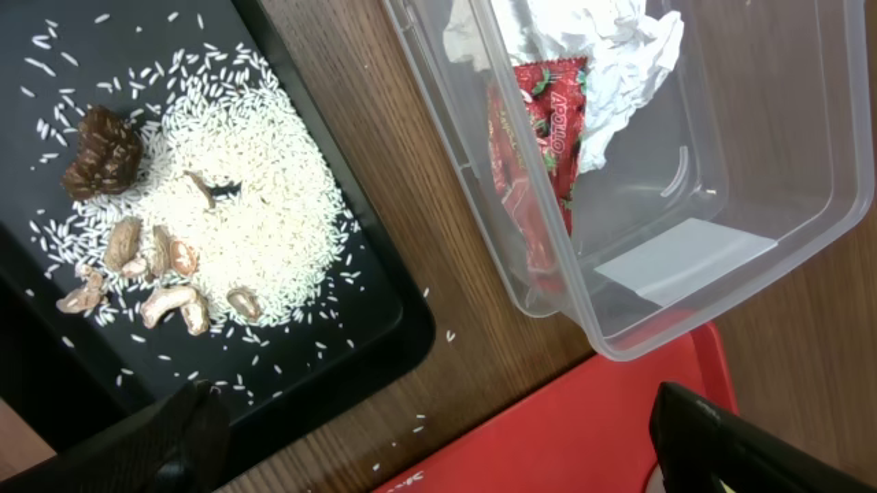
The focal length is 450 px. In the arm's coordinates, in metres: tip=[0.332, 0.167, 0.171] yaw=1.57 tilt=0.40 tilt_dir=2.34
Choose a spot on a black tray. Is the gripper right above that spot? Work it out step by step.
Black tray: pixel (385, 319)
Where the gripper would land: (351, 251)
Gap right in the image ~ 0.020 m
Gap up in the image ~ -0.045 m
Image right, in the arm's axes = (cos(yaw), sin(yaw)) = (cos(1.57), sin(1.57)) = (0.001, 1.000)
Image up, in the arm's axes = (-sin(yaw), cos(yaw)) = (-1.000, 0.001)
Move = gap right * image right + gap up * image up = 0.020 * (0.001, 1.000) + (-0.045) * (-1.000, 0.001) = (0.045, 0.020) m
New position = tip + move = (0.332, 0.167) + (0.045, 0.020) = (0.377, 0.187) m
Distance to move = sqrt(0.045**2 + 0.020**2) = 0.049 m
Lined up (within 0.02 m)? 0.049 >= 0.02, so no
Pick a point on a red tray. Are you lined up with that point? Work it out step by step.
Red tray: pixel (565, 443)
Where the gripper would land: (351, 251)
Gap right in the image ~ 0.160 m
Gap up in the image ~ -0.160 m
Image right, in the arm's axes = (cos(yaw), sin(yaw)) = (cos(1.57), sin(1.57)) = (0.001, 1.000)
Image up, in the arm's axes = (-sin(yaw), cos(yaw)) = (-1.000, 0.001)
Move = gap right * image right + gap up * image up = 0.160 * (0.001, 1.000) + (-0.160) * (-1.000, 0.001) = (0.160, 0.160) m
New position = tip + move = (0.332, 0.167) + (0.160, 0.160) = (0.492, 0.327) m
Distance to move = sqrt(0.160**2 + 0.160**2) = 0.226 m
Lined up (within 0.02 m)? 0.226 >= 0.02, so no
